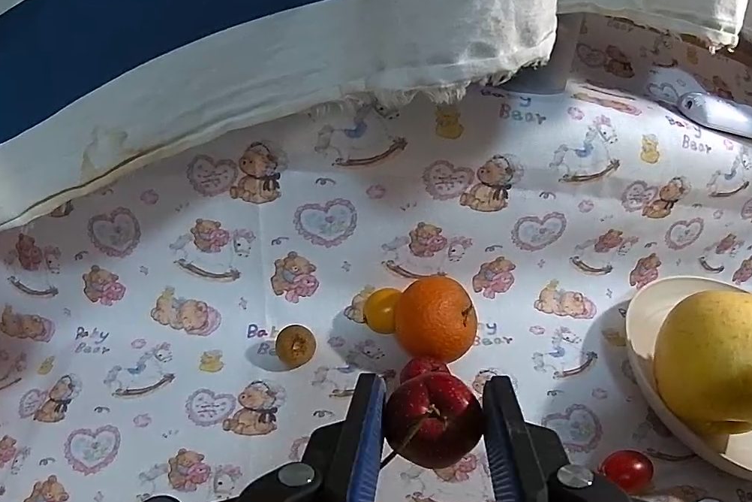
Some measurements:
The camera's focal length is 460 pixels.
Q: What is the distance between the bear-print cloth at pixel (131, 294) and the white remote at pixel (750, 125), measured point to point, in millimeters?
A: 451 millimeters
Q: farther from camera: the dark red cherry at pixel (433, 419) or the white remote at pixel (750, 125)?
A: the white remote
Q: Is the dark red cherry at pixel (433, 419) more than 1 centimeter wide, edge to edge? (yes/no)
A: yes
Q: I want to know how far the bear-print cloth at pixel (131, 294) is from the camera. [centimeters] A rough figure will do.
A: 26 centimeters
